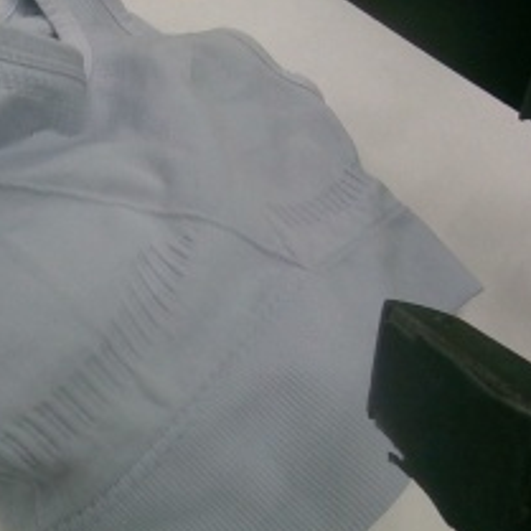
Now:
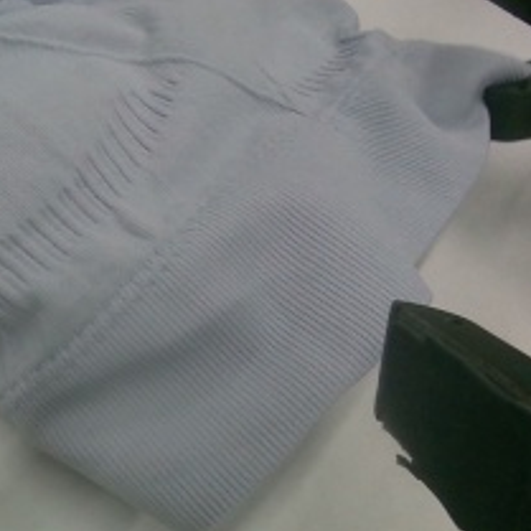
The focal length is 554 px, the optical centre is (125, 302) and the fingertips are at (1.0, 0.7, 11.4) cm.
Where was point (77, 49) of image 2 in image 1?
[102, 199]
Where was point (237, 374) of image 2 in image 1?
[245, 530]
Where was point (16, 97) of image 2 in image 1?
[45, 253]
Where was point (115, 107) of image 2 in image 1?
[136, 268]
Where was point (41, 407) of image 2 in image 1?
out of view
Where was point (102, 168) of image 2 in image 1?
[125, 331]
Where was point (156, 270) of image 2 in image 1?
[172, 438]
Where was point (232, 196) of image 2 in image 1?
[241, 360]
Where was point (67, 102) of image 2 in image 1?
[91, 261]
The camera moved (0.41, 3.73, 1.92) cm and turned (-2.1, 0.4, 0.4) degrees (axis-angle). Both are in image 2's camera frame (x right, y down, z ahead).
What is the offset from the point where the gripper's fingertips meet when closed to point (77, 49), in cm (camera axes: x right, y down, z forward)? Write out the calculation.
Match in image 1: (102, 199)
Lens distortion: small
Corrected for the turn = (102, 199) rotated by (2.1, -0.4, -0.4) degrees = (97, 178)
Disparity in y = 178 − 49 = 129 px
Pixels from centre = 178 − 302 = -124 px
Depth = (focal length × move down − pixels from centre × move ahead) / disparity = (554 × 3.73 − (-124) × 1.92) / 129 = (2066.42 − (-238.08)) / 129 = 2304.5 / 129 = 17.9 cm
Right of the camera = (x − centre x) × depth / focal length = (77 − 125) × 17.9 / 554 = -1.6 cm
Down from the camera = (y − centre y) × depth / focal length = (49 − 302) × 17.9 / 554 = -8.2 cm
From the fingertips = (right, down, depth) − fingertips = (-1.6, -8.2, 17.9) − (1.0, 0.7, 11.4) = (-2.6, -8.9, 6.5) cm
Between the fingers? no
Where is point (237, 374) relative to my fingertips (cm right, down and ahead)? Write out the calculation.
Match in image 1: (245, 530)
Lens distortion: small
Corrected for the turn = (245, 530) rotated by (2.1, -0.4, -0.4) degrees = (241, 505)
Disparity in y = 505 − 374 = 131 px
Pixels from centre = 505 − 302 = 203 px
Depth = (focal length × move down − pixels from centre × move ahead) / disparity = (554 × 3.73 − 203 × 1.92) / 131 = (2066.42 − 389.76) / 131 = 1676.66 / 131 = 12.8 cm
Right of the camera = (x − centre x) × depth / focal length = (237 − 125) × 12.8 / 554 = 2.6 cm
Down from the camera = (y − centre y) × depth / focal length = (374 − 302) × 12.8 / 554 = 1.7 cm
From the fingertips = (right, down, depth) − fingertips = (2.6, 1.7, 12.8) − (1.0, 0.7, 11.4) = (1.6, 1.0, 1.4) cm
Between the fingers? maybe
